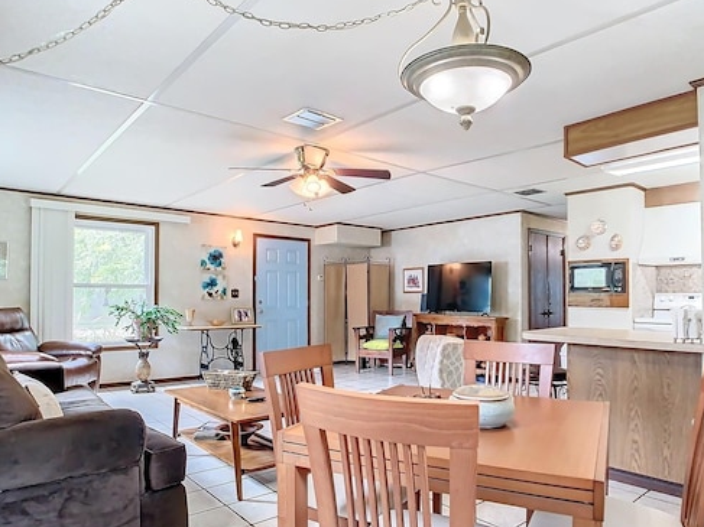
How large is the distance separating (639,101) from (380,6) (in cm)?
185

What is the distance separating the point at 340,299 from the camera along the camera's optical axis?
8303 mm

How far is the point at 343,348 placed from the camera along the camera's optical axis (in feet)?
27.4

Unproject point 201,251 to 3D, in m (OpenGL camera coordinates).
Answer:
(-2.12, 0.15, -7.09)

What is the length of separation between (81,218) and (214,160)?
2.78m

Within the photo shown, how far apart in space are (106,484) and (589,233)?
202 inches

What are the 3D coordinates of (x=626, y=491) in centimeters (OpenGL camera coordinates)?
(164, -136, -268)

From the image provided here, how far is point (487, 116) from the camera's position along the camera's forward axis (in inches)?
126

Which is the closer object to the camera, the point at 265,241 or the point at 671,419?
the point at 671,419

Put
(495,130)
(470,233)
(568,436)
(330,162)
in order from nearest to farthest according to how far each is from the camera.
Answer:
(568,436) < (495,130) < (330,162) < (470,233)

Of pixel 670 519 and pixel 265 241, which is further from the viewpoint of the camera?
pixel 265 241

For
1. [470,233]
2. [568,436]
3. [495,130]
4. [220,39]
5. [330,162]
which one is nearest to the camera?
[568,436]

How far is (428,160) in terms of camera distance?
4307 millimetres

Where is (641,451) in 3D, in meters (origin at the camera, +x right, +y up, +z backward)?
(1.77, -1.15, -2.75)

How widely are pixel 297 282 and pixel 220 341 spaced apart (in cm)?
158

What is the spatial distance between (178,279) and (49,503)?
524 centimetres

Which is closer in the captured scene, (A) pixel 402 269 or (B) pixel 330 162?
(B) pixel 330 162

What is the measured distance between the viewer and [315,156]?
4002mm

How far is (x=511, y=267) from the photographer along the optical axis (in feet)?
22.3

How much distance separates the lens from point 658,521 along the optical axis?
1405mm

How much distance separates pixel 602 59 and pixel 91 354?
5.32 m

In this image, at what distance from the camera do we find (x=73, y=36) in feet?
7.88

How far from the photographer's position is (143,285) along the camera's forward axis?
263 inches
